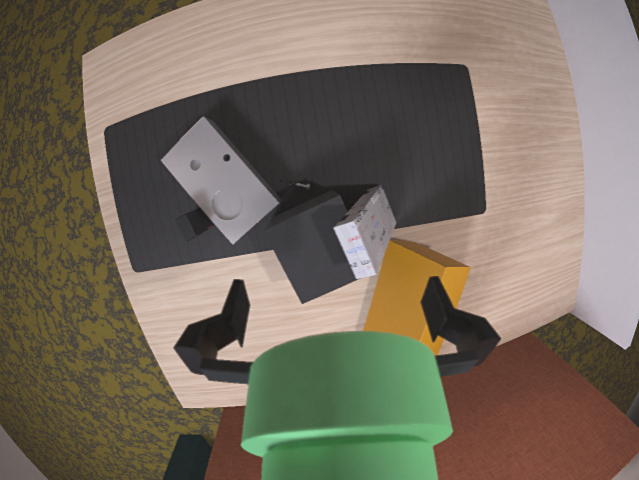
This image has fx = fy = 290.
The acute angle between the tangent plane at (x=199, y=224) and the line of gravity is 0 deg.
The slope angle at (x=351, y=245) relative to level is 28 deg.
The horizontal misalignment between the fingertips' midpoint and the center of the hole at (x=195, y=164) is 16 cm.
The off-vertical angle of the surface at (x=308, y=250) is 90 deg.
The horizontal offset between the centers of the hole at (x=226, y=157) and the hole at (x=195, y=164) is 4 cm.
